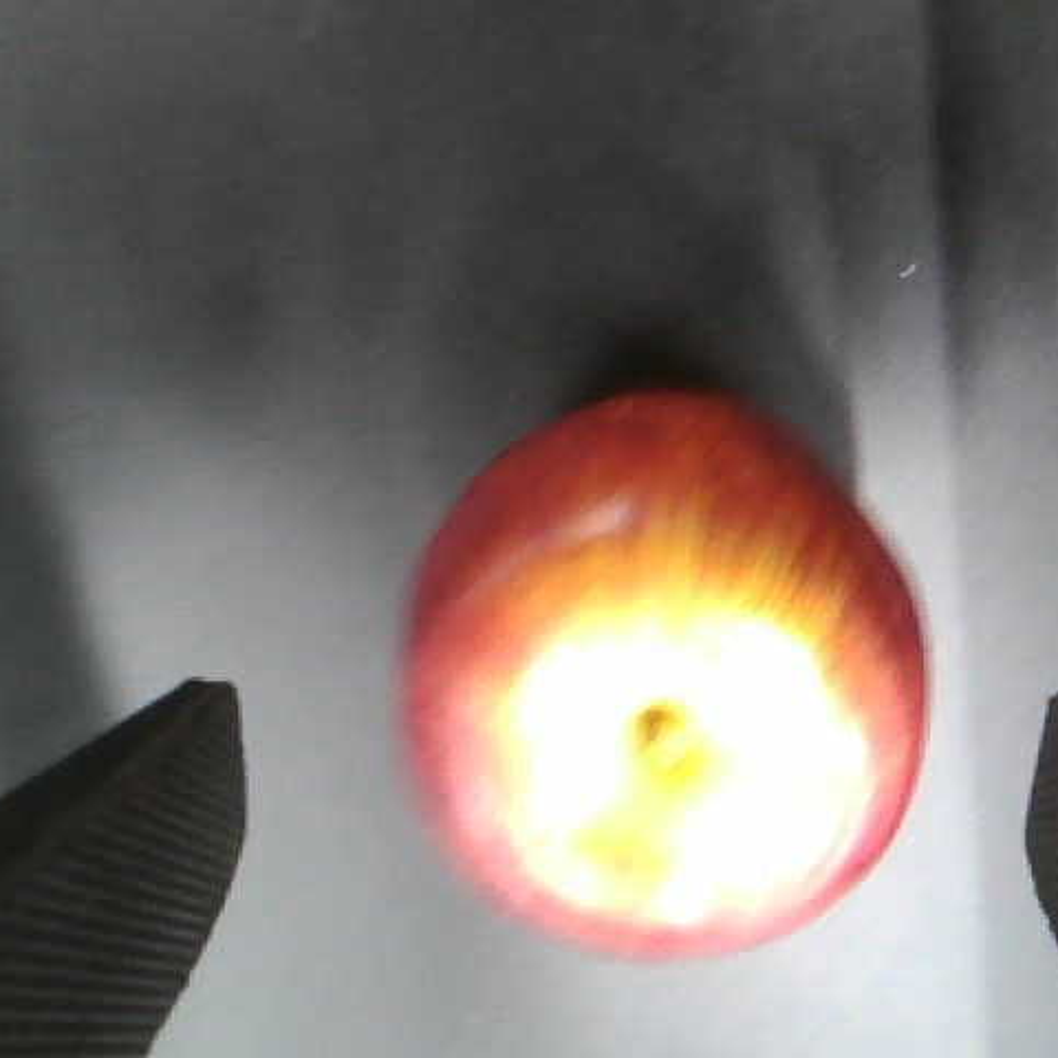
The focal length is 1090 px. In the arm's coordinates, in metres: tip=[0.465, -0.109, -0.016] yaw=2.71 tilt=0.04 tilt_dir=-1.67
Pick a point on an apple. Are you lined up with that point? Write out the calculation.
Apple: at (662, 677)
Spot straight below the gripper: (652, 687)
Gap right in the picture ≈ 0.001 m
Gap up in the picture ≈ 0.002 m
Picture right, in the arm's axes = (cos(yaw), sin(yaw)) = (cos(2.71), sin(2.71)) = (-0.908, 0.418)
Picture up, in the arm's axes = (-sin(yaw), cos(yaw)) = (-0.418, -0.908)
Move = gap right · picture right + gap up · picture up = 0.001 · (-0.908, 0.418) + 0.002 · (-0.418, -0.908) = (-0.002, -0.001) m
New position = tip + move = (0.465, -0.109) + (-0.002, -0.001) = (0.463, -0.110) m
Distance to move = √((-0.002)² + (-0.001)²) = 0.002 m
Lined up (within 0.02 m)? 0.002 < 0.02, so yes
